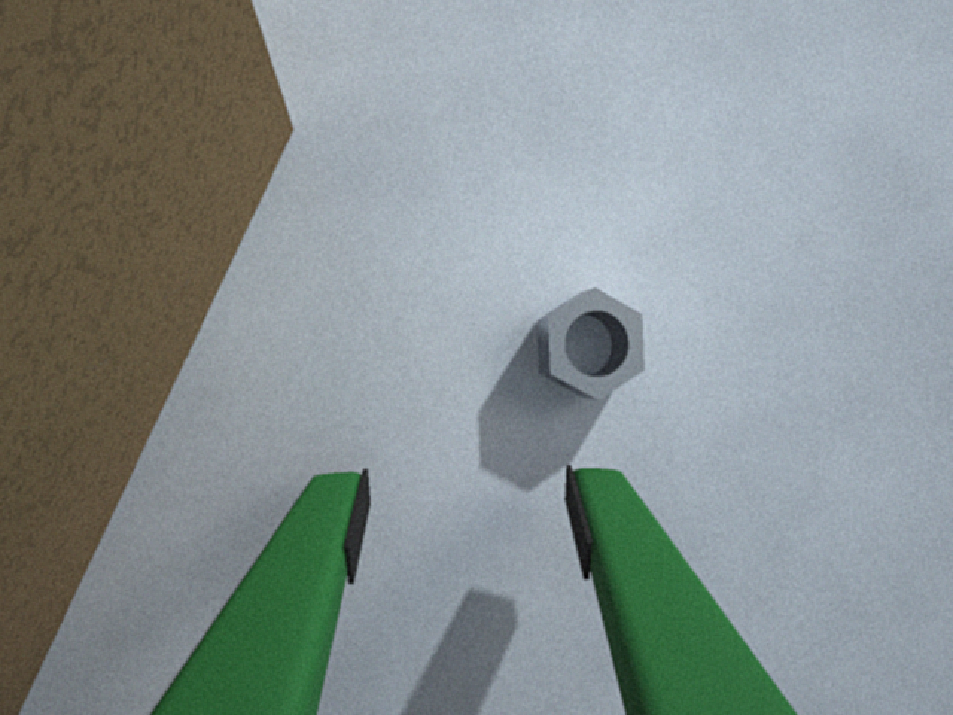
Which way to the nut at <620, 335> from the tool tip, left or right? right
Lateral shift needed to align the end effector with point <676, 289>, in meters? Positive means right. 0.030
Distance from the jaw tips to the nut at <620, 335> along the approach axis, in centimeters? 1.3
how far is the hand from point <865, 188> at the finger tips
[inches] 2.9
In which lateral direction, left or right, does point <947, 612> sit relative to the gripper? right
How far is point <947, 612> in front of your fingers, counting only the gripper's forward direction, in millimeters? 6
